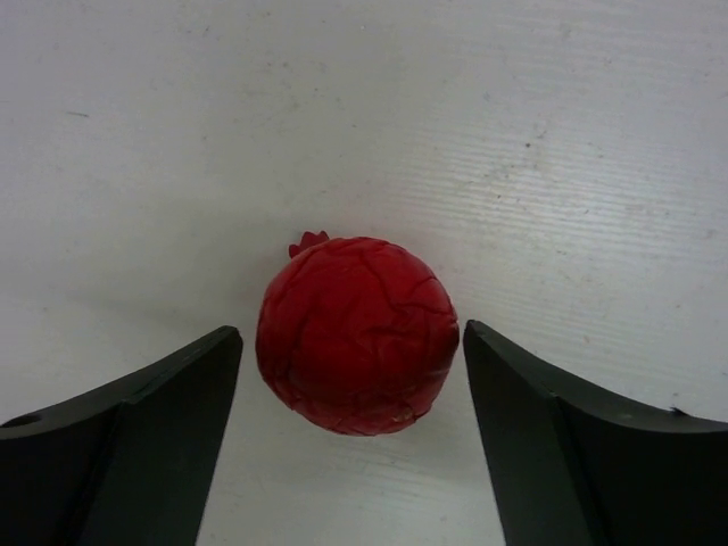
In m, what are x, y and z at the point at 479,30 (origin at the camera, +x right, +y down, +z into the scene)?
(0.045, -0.098, 0.177)

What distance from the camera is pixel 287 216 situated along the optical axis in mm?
191

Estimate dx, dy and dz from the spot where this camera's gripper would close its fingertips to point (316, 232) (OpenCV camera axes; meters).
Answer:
(-0.016, -0.038, 0.041)

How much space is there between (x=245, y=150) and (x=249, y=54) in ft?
0.131

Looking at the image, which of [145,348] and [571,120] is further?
[145,348]

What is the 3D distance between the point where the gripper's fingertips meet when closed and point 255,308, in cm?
6.4

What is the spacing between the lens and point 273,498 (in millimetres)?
204

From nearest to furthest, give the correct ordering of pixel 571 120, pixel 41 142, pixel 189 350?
pixel 189 350 < pixel 571 120 < pixel 41 142

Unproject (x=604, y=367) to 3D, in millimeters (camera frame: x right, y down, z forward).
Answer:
(99, 38, 185)

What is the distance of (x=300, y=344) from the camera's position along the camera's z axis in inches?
5.15

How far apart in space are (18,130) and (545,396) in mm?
239

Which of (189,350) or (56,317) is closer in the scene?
(189,350)

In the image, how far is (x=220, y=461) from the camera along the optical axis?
0.205 m

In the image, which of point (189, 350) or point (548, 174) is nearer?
point (189, 350)

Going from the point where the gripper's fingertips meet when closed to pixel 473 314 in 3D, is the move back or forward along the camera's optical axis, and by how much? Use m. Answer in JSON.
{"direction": "forward", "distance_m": 0.039}

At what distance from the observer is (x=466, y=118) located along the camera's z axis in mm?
181

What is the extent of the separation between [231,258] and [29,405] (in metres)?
0.125

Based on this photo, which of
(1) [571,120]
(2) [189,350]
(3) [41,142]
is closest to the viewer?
(2) [189,350]

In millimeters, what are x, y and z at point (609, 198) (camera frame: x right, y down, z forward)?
(98, -32, 178)

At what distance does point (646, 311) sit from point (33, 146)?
0.274 metres

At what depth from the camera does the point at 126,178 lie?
0.643 ft

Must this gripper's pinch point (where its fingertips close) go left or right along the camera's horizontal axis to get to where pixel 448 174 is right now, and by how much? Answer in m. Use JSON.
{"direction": "right", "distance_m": 0.039}

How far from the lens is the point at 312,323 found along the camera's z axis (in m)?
0.131

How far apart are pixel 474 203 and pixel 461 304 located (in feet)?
0.139

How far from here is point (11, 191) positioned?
0.662 ft

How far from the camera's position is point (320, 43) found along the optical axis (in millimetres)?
183

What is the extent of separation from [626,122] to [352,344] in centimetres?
14.2
